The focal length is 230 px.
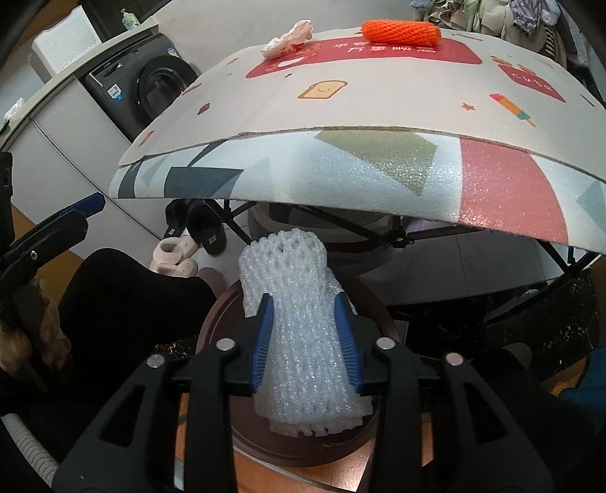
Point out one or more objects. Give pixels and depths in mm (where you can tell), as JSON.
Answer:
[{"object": "white foam net sleeve", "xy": [303, 341]}, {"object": "brown trash bin", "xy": [224, 315], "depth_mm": 301}, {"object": "washing machine", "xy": [152, 91], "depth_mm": 810}]

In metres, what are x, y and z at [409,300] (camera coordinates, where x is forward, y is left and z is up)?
(0.547, -0.275, -0.149)

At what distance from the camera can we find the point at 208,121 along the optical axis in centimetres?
25.3

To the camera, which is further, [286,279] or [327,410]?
[286,279]

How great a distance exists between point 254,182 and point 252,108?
0.12 metres

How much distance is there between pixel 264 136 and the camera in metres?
0.18

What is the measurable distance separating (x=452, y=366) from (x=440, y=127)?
146mm

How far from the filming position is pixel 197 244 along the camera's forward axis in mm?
866

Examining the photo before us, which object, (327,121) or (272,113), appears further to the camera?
(272,113)

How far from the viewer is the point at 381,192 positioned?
0.13 meters

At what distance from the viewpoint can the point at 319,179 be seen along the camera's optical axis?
14.5 centimetres

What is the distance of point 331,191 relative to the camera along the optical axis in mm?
140

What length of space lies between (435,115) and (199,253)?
88.7cm

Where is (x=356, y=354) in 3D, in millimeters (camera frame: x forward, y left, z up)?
(75, -19, -40)

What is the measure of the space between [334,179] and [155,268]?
877 mm

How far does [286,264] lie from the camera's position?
0.14 m

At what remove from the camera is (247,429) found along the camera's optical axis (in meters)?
0.23

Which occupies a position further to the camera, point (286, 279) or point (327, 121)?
point (327, 121)
